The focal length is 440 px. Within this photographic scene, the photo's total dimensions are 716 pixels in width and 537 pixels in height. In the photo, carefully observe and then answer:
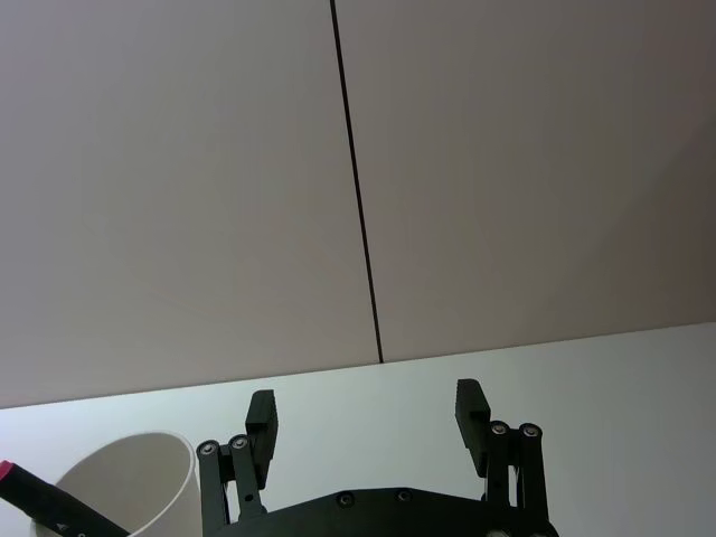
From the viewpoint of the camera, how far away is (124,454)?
11.85 inches

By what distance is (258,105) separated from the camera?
41.4 cm

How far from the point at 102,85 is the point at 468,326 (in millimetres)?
451

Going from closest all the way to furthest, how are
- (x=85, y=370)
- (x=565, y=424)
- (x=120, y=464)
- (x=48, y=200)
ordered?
(x=120, y=464) < (x=565, y=424) < (x=48, y=200) < (x=85, y=370)

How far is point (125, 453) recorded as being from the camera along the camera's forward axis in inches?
11.87

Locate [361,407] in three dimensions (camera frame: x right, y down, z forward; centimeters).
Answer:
(0.6, 14.9, 47.1)

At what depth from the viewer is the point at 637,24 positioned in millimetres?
381

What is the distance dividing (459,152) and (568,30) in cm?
13.7

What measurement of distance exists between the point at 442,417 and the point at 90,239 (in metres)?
0.417

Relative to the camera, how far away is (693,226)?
18.08 inches

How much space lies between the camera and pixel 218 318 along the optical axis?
20.18 inches

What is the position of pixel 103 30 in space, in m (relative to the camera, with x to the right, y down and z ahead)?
(-0.225, -0.212, 0.388)

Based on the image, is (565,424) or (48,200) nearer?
(565,424)

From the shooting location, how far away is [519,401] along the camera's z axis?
44.9cm

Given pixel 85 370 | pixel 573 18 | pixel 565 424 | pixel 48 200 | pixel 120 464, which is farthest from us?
pixel 85 370

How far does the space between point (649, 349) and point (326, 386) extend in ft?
1.206

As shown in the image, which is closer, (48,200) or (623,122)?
(623,122)

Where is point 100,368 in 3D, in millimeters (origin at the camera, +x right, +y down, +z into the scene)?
(-318, 124, 543)

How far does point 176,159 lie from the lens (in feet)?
1.431

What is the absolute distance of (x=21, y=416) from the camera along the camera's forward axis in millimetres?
540

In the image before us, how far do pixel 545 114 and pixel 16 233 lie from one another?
1.830 ft

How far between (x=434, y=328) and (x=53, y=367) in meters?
0.471
